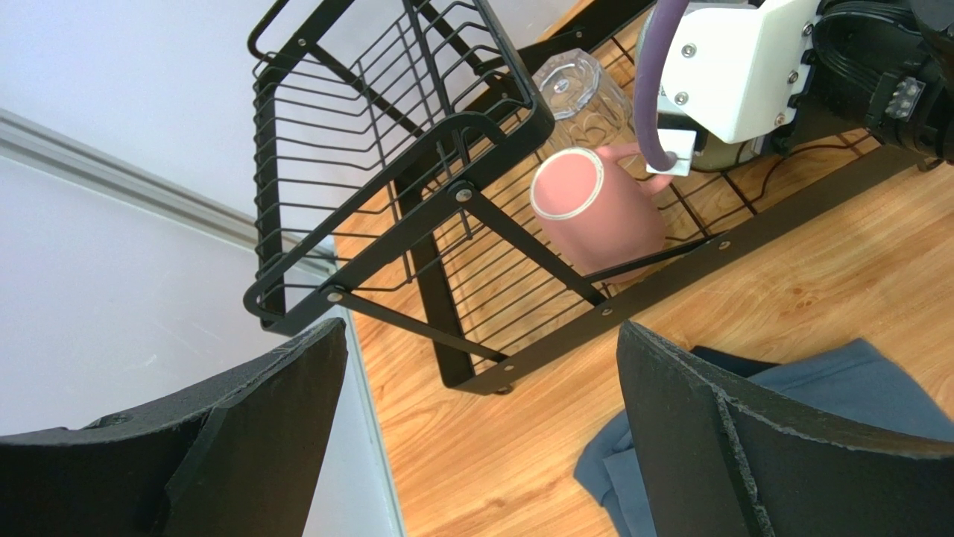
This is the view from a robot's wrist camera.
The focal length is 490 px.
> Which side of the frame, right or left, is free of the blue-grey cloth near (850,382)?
Left
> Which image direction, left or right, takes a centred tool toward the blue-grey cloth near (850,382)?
Right
